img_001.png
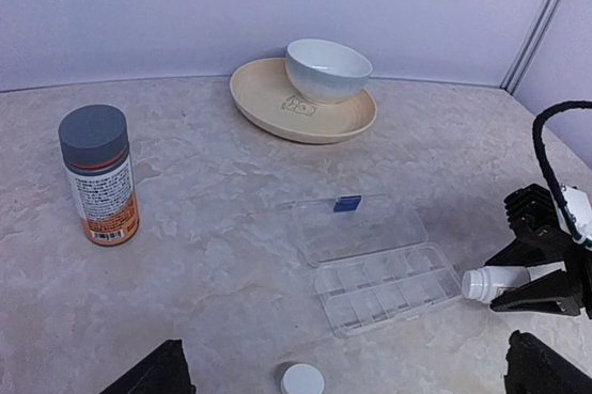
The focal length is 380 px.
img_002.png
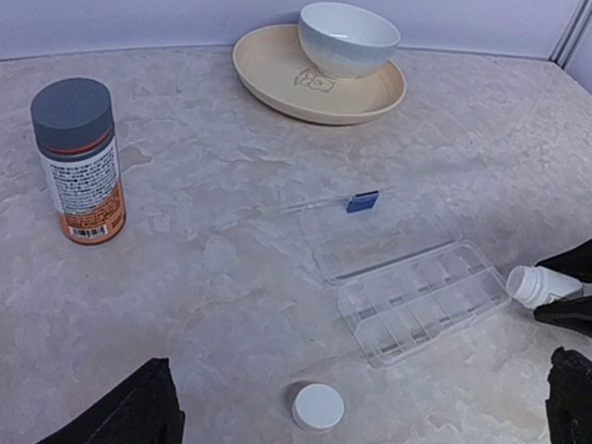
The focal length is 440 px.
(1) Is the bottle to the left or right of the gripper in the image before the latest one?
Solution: left
